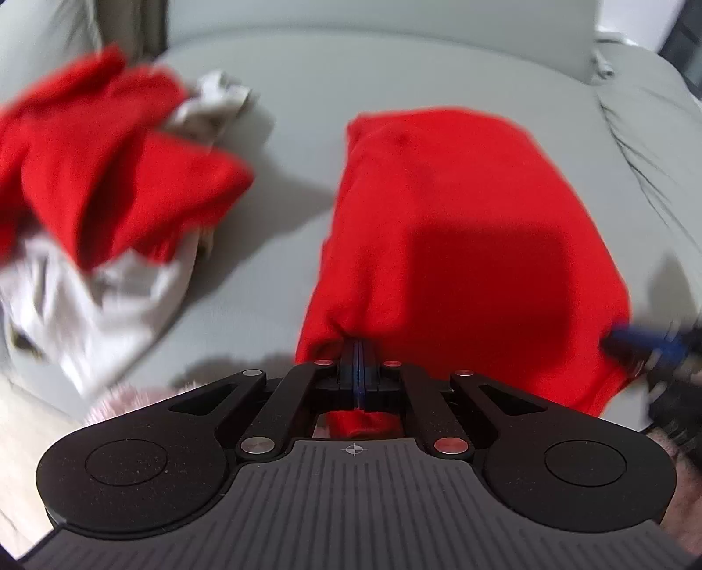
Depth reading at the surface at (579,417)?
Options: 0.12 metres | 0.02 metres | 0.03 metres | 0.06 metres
0.06 metres
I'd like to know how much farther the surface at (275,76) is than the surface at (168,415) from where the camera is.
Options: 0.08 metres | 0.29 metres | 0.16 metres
0.29 metres
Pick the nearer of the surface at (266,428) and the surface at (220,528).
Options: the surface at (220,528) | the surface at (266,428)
the surface at (220,528)
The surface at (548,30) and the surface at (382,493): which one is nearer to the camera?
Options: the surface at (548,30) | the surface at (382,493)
the surface at (382,493)
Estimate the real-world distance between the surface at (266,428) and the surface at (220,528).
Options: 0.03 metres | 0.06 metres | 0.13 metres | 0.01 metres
0.03 metres
